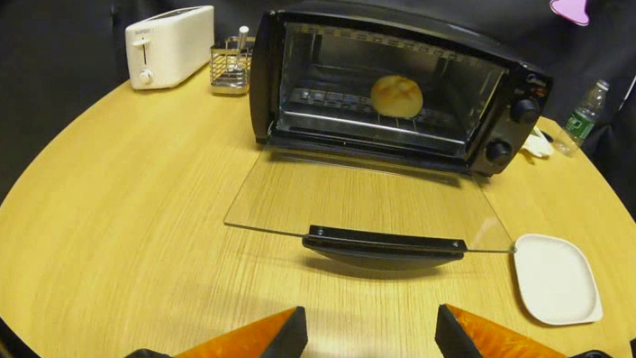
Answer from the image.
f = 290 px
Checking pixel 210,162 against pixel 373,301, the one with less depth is pixel 373,301.
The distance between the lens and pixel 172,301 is 19.4 centimeters.
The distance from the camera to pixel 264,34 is 23.7 centimeters.
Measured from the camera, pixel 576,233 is 26.6 centimeters away.
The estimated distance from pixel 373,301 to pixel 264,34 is 28.2 centimeters.
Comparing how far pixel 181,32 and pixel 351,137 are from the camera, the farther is pixel 181,32.
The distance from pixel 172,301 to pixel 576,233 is 47.7 centimeters.
